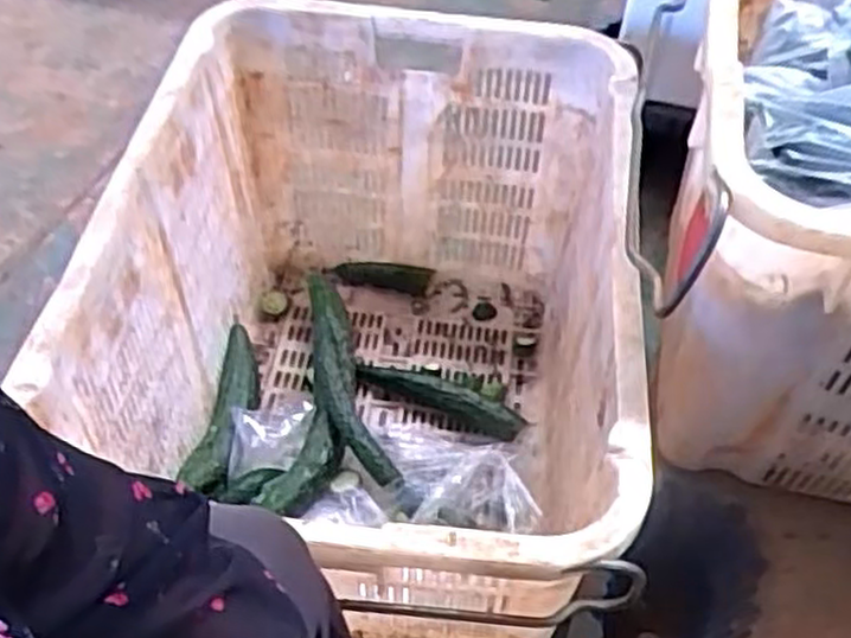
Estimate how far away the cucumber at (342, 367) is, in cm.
108.8
